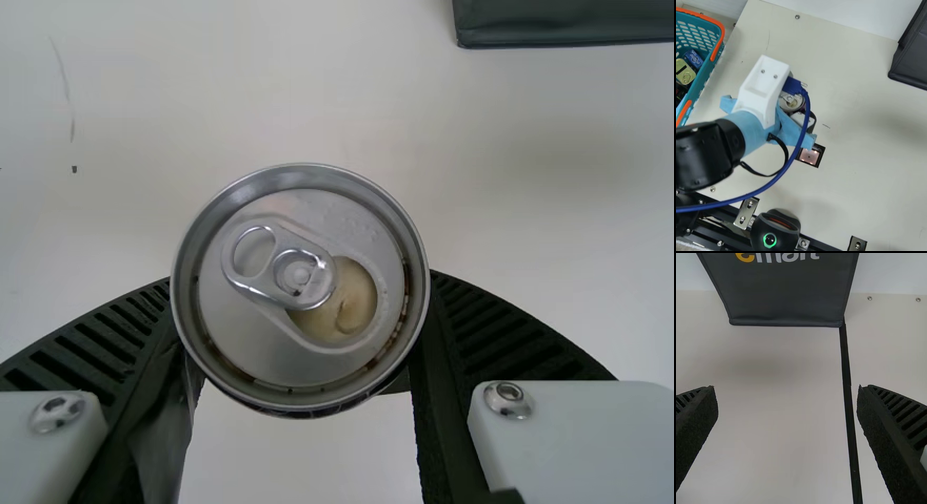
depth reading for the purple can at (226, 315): 4.0 inches
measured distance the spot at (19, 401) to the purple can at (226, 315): 1.7 inches
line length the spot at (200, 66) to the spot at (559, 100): 14.1 inches
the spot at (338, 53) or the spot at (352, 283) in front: the spot at (352, 283)
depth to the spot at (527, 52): 16.8 inches
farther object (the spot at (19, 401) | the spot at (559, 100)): the spot at (559, 100)
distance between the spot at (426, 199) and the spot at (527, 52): 8.1 inches
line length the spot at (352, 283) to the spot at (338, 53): 14.0 inches
